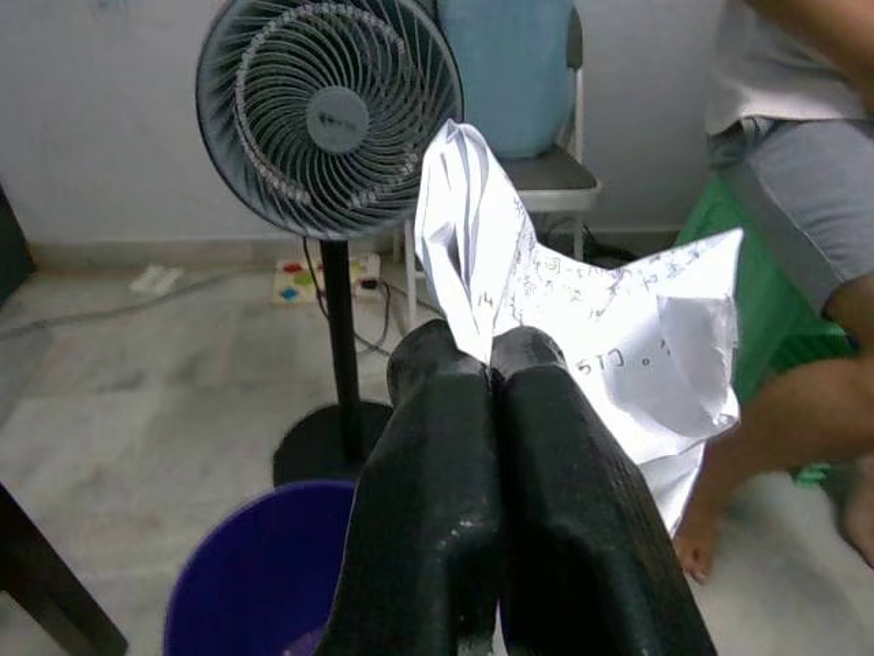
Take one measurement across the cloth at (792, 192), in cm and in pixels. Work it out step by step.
Real size ≈ 18.4 cm
Edges: (792, 122), (792, 280)
Size in the image = 280 - 122 = 158 px
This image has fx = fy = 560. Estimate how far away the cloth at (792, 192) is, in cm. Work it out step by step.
Distance from the camera = focal length · real size / size in the image = 560 · 18.4 / 158 = 65.2 cm
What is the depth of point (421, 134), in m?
0.53
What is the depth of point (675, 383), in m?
0.12
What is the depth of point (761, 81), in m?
0.67
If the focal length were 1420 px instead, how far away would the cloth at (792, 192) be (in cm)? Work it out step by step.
Distance from the camera = focal length · real size / size in the image = 1420 · 18.4 / 158 = 165.4 cm
